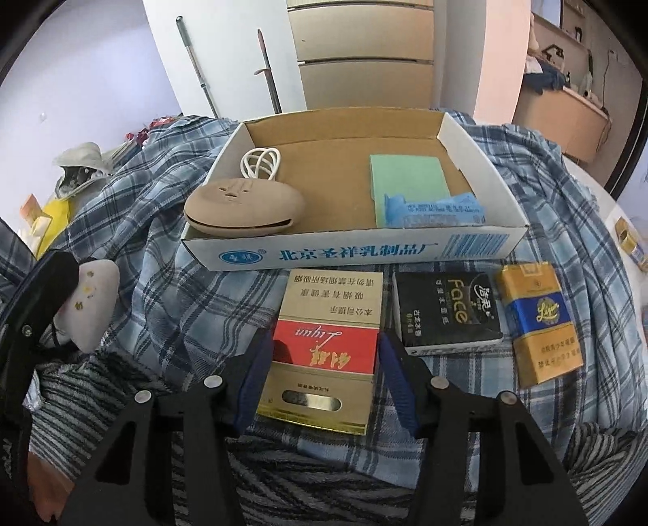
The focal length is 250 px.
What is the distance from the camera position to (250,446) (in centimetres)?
10.1

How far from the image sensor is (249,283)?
17.4 cm

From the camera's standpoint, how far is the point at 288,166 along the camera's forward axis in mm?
241

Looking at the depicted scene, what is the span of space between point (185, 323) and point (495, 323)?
0.196 metres

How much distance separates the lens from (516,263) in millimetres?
157

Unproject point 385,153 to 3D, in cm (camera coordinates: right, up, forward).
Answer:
(6.7, 12.5, 24.0)

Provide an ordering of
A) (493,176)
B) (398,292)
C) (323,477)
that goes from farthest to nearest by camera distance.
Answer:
(493,176), (398,292), (323,477)

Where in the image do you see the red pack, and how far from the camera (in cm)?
(324, 347), 11.9 cm

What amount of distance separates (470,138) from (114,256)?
37.3 cm

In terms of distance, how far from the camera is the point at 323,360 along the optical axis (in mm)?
115

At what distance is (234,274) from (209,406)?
0.411 feet

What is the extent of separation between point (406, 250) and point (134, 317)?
0.224 metres

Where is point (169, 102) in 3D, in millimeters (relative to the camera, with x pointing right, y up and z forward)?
(-1998, 2198, 2230)

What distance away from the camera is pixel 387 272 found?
167 mm

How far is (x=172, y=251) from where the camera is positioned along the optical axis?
0.657ft

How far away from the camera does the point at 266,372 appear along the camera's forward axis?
10.6cm

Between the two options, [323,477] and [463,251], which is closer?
[323,477]
